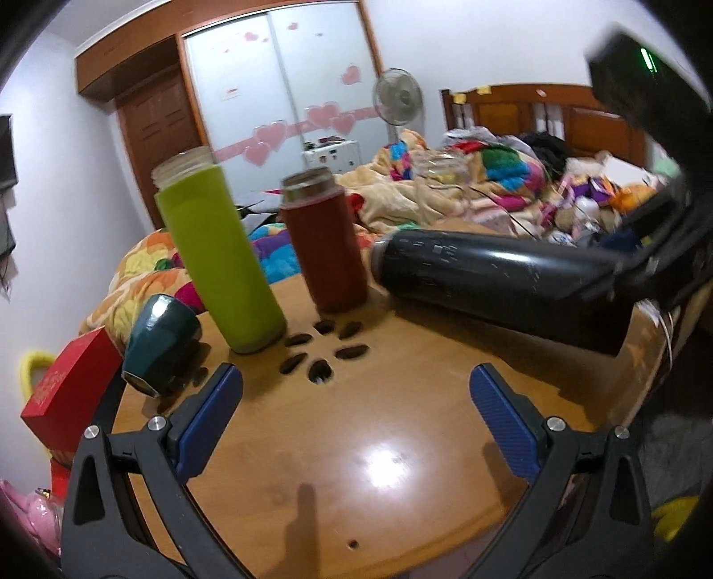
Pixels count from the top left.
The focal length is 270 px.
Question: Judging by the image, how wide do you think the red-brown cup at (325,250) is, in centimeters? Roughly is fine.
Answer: roughly 5 cm

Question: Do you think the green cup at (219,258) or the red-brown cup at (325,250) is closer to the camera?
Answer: Going with the green cup.

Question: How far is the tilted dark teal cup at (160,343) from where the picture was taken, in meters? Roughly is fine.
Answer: Maybe 0.20 m.

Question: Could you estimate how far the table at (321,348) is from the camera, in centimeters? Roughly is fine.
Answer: I'd estimate 22 cm.

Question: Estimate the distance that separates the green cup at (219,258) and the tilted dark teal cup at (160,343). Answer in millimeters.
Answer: That's roughly 105 mm.

